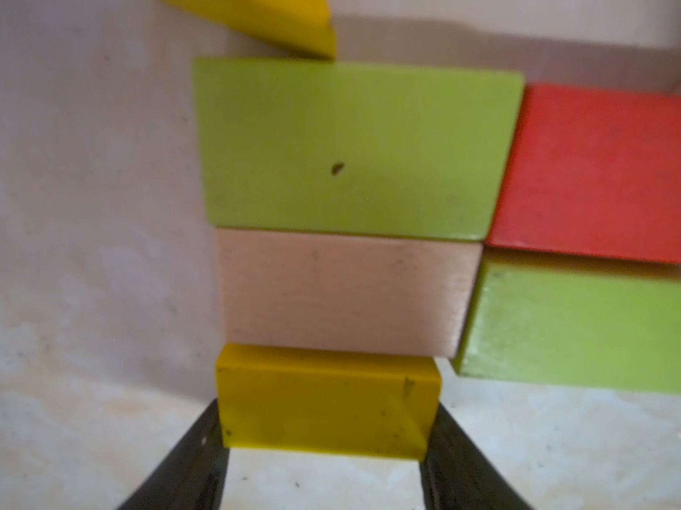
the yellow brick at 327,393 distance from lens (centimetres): 7.4
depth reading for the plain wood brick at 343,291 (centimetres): 6.6
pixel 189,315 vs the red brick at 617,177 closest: red brick at 617,177
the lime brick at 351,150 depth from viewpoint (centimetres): 5.4
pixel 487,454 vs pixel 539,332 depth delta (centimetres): 3.6
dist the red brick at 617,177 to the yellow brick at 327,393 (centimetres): 7.5
